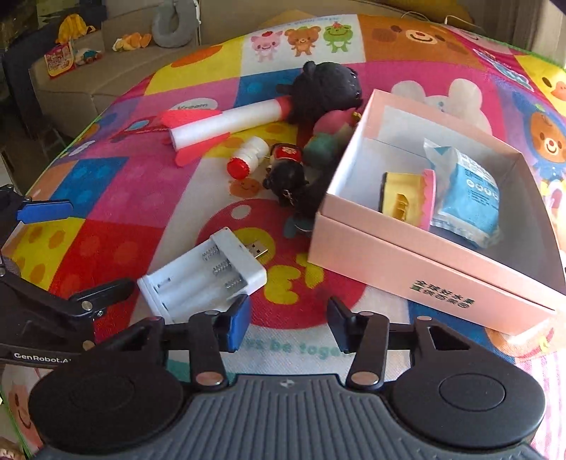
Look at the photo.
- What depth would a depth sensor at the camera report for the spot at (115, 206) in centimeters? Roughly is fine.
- About 21 centimetres.
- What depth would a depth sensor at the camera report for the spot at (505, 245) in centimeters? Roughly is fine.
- About 19 centimetres.
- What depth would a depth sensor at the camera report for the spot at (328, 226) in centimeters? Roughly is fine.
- About 15 centimetres.
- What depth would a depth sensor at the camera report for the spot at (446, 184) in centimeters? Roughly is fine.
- About 20 centimetres.
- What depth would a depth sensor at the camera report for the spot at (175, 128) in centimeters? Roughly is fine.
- About 24 centimetres.
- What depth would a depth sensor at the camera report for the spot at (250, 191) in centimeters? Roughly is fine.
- About 23 centimetres.
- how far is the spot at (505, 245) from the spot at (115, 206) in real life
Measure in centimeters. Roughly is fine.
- 38 centimetres
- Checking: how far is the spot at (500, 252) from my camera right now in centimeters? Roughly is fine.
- I'd estimate 19 centimetres.
